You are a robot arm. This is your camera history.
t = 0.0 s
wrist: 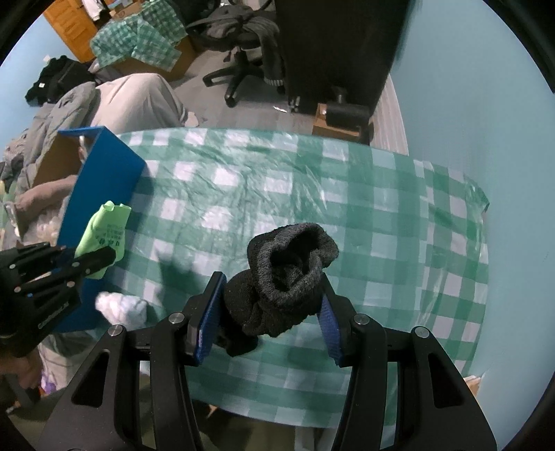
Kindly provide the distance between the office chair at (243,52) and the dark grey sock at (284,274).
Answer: 146.4cm
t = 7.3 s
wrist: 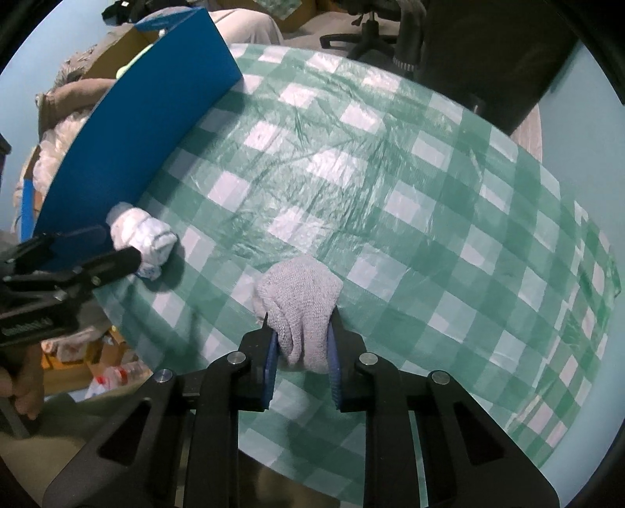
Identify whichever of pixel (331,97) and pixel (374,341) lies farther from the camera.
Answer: pixel (331,97)
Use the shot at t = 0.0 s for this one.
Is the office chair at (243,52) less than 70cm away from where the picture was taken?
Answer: no
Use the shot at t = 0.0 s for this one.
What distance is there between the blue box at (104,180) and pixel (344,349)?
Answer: 32.6cm
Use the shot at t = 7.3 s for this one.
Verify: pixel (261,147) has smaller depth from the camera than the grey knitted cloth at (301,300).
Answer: no
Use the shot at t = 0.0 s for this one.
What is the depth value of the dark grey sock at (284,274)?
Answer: 9.2cm
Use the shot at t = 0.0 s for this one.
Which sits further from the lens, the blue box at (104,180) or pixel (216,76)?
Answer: pixel (216,76)
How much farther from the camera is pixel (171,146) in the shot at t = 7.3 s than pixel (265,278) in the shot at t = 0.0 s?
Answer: 13.8cm
